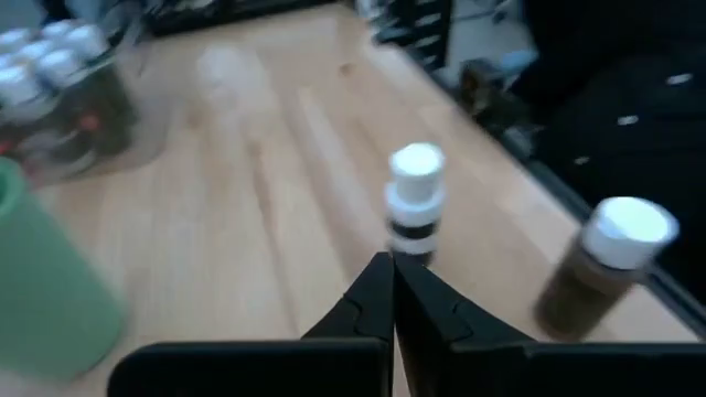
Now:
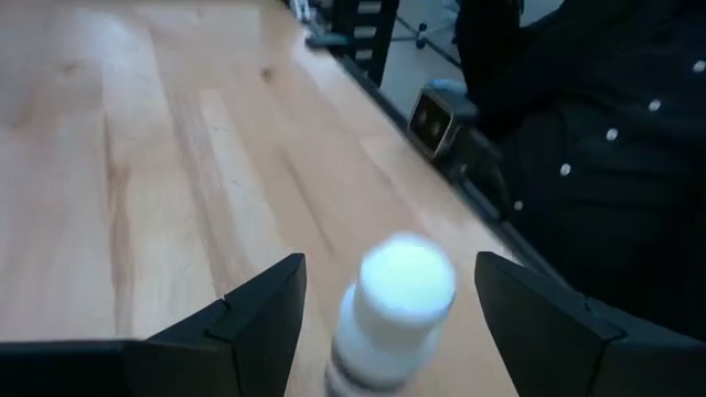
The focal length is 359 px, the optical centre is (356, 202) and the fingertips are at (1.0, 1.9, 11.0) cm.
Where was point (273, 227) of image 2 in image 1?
[353, 171]
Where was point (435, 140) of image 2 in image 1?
[473, 102]
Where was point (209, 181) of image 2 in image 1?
[309, 147]
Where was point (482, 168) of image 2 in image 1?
[514, 119]
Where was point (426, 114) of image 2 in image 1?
[469, 83]
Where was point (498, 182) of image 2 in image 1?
[527, 129]
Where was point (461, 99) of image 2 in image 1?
[491, 68]
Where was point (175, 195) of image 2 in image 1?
[290, 158]
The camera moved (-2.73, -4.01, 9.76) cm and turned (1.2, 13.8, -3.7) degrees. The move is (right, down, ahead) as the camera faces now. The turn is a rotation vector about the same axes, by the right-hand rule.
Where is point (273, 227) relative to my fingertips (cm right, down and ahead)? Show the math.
Match in image 1: (353, 171)
Lens distortion: small
Corrected for the turn = (353, 171) rotated by (-1.2, -13.8, 3.7) degrees = (267, 175)
Shift in y = 175 - 227 = -52 px
Pixels from centre = 175 - 202 = -27 px
Depth = (focal length * move down - pixels from centre * move ahead) / shift = (359 * (-4.01) - (-27) * 9.76) / (-52) = (-1439.59 - (-263.52)) / (-52) = -1176.07 / (-52) = 22.6 cm
Right of the camera = (x - centre x) * depth / focal length = (273 - 356) * 22.6 / 359 = -5.2 cm
Down from the camera = (y - centre y) * depth / focal length = (227 - 202) * 22.6 / 359 = 1.6 cm
Offset = (right, down, depth) - fingertips = (-5.2, 1.6, 22.6) - (1.0, 1.9, 11.0) = (-6.2, -0.3, 11.6) cm
Would the fingertips close on that exact spot? no
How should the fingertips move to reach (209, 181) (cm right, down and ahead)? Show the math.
Match in image 1: (309, 147)
Lens distortion: small
Corrected for the turn = (309, 147) rotated by (-1.2, -13.8, 3.7) degrees = (220, 146)
Shift in y = 146 - 181 = -35 px
Pixels from centre = 146 - 202 = -56 px
Depth = (focal length * move down - pixels from centre * move ahead) / shift = (359 * (-4.01) - (-56) * 9.76) / (-35) = (-1439.59 - (-546.56)) / (-35) = -893.03 / (-35) = 25.5 cm
Right of the camera = (x - centre x) * depth / focal length = (209 - 356) * 25.5 / 359 = -10.4 cm
Down from the camera = (y - centre y) * depth / focal length = (181 - 202) * 25.5 / 359 = -1.5 cm
Offset = (right, down, depth) - fingertips = (-10.4, -1.5, 25.5) - (1.0, 1.9, 11.0) = (-11.4, -3.4, 14.5) cm
Would the fingertips close on that exact spot? no
